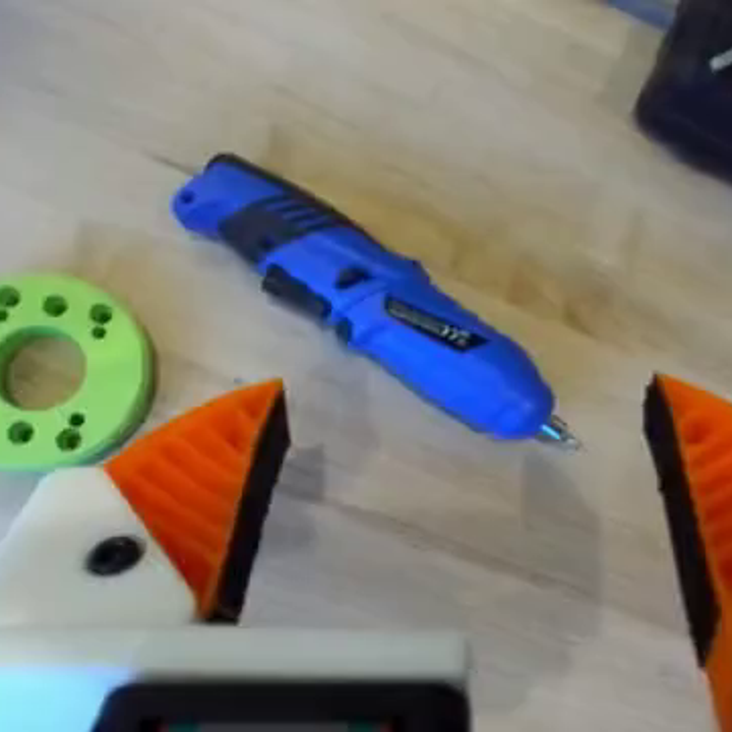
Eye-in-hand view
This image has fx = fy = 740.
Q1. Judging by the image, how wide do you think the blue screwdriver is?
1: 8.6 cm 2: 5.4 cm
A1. 2

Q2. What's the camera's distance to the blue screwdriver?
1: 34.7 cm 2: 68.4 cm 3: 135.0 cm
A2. 1

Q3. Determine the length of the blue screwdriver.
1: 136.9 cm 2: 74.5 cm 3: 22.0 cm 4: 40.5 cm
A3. 3

